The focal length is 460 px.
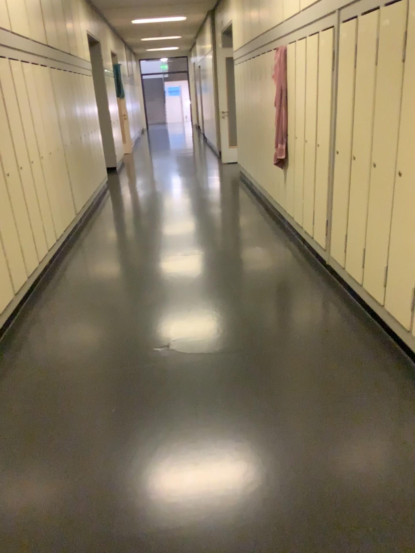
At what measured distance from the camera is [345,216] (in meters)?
3.08

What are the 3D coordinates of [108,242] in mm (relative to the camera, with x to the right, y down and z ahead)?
(-1032, -299, 4770)

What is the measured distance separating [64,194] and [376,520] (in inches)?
161

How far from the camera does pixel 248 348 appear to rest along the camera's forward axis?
2.70m

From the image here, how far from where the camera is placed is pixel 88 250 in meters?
4.55

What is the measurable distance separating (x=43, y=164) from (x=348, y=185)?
264 cm

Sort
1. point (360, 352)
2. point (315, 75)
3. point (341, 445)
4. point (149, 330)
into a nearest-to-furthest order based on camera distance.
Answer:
point (341, 445) → point (360, 352) → point (149, 330) → point (315, 75)

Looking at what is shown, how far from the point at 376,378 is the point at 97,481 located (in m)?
1.44

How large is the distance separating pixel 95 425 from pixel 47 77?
12.0ft

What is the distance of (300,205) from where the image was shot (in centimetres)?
415

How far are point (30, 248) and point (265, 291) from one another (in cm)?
185

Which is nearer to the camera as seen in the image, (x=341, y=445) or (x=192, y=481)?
(x=192, y=481)

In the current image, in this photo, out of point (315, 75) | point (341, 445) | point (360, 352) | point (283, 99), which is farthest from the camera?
point (283, 99)

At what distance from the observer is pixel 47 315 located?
3.27 m

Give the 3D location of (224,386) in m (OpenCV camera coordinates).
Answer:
(0.09, 0.60, 2.36)

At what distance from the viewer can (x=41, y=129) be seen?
4.08 m

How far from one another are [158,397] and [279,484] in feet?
2.57

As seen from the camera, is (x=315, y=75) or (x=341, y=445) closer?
(x=341, y=445)

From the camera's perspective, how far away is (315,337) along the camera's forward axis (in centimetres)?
275

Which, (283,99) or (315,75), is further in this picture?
(283,99)

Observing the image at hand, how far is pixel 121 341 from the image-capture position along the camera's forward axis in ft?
9.41

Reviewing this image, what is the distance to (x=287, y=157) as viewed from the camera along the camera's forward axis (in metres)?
4.46

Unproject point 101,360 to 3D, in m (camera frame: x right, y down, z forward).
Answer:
(-0.62, 0.53, 2.67)
